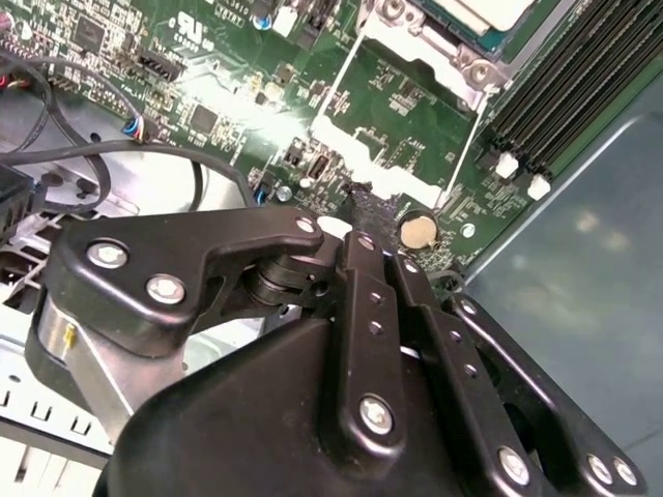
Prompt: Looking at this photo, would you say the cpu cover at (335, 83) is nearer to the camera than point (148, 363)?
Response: No

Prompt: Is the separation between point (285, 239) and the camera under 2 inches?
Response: No

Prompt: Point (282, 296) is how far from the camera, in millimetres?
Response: 110 millimetres

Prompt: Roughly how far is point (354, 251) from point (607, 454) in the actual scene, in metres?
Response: 0.074 metres

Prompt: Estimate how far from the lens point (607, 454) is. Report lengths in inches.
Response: 3.4 inches

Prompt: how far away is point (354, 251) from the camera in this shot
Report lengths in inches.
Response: 4.6 inches

